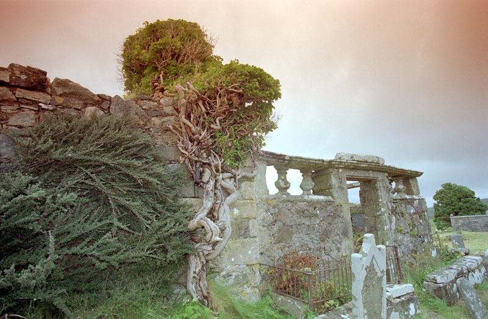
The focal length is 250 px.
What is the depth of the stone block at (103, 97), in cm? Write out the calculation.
Opposite edges: (96, 94), (111, 98)
Real span ≈ 22.1 cm
Span in pixels = √((111 − 96)² + (98 − 94)²) = 16 px
Distance = focal length × real span ÷ span in pixels = 250 × 22.1 ÷ 16 = 345.3 cm
